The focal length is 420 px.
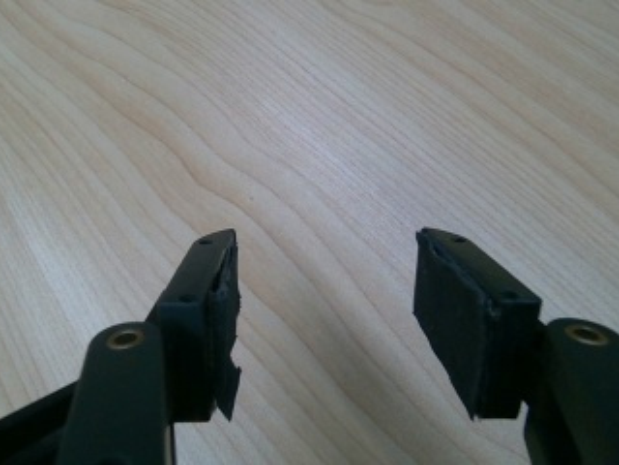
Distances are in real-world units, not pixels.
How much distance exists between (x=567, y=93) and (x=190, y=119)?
0.532 feet

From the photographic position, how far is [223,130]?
0.589 ft

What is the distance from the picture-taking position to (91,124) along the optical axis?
0.600 feet

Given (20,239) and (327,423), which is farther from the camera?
(20,239)

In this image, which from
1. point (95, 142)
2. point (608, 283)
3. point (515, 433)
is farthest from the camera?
point (95, 142)

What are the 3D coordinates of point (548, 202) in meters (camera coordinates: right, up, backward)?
(0.091, 0.011, -0.164)

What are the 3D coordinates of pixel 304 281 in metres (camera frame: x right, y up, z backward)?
(-0.002, -0.018, -0.154)

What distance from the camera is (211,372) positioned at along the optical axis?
0.074 m

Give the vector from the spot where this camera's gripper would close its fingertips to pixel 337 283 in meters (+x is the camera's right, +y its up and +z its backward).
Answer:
(0.006, -0.010, -0.041)

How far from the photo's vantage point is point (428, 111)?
181 millimetres

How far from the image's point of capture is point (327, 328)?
14.7cm

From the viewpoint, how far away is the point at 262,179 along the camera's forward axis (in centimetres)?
17.0

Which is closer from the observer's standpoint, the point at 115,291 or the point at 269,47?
the point at 115,291

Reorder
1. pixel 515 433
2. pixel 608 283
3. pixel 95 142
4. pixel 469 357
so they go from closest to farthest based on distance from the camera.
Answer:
pixel 469 357 → pixel 515 433 → pixel 608 283 → pixel 95 142

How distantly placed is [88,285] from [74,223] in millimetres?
28

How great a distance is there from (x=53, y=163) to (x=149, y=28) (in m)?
0.084

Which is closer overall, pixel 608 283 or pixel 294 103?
pixel 608 283

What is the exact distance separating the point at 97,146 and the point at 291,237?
96mm

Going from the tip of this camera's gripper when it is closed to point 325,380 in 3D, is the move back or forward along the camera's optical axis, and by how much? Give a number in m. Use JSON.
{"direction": "forward", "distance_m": 0.028}

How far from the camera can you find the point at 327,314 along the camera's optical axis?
149 mm

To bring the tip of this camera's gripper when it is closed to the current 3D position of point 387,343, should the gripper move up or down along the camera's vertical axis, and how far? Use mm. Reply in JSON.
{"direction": "down", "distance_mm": 30}

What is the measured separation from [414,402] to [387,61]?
0.143m

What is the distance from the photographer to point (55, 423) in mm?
62

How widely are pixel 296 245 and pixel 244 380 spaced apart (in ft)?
0.170

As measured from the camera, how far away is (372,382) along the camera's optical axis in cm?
14.0

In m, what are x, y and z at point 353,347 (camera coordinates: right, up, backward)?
(0.015, -0.039, -0.144)

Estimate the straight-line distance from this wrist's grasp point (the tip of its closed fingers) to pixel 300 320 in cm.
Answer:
4.3
